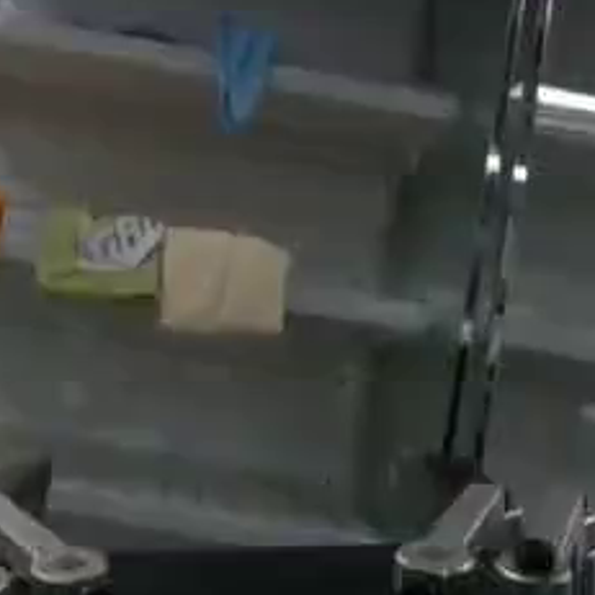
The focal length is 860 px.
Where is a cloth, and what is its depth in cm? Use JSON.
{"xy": [222, 266], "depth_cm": 130.9}
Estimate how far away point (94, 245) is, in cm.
130.7
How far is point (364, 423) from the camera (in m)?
1.65
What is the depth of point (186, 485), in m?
1.43
